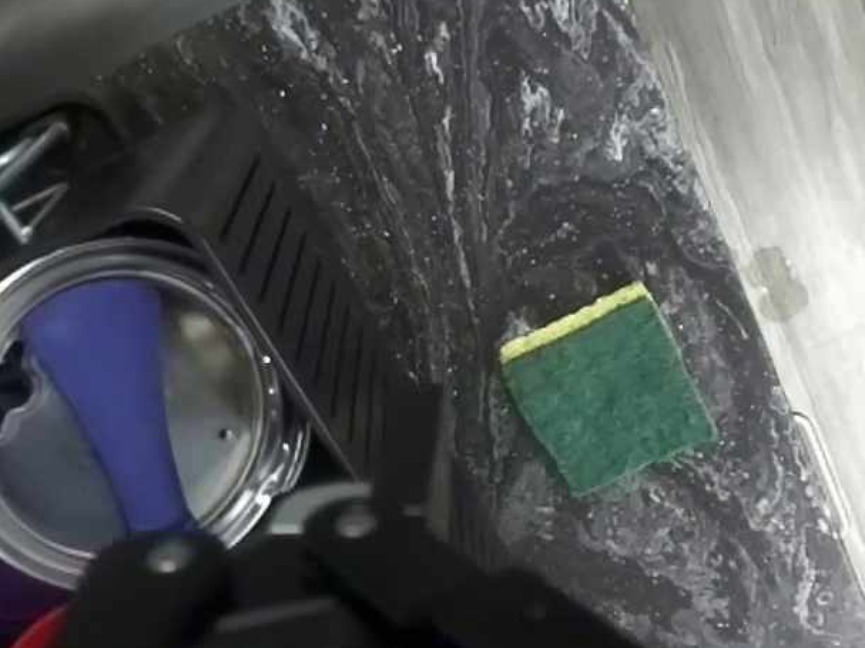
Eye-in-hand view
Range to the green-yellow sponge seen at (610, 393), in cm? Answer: 45.8 cm
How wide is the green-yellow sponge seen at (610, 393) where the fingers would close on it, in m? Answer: 0.074 m
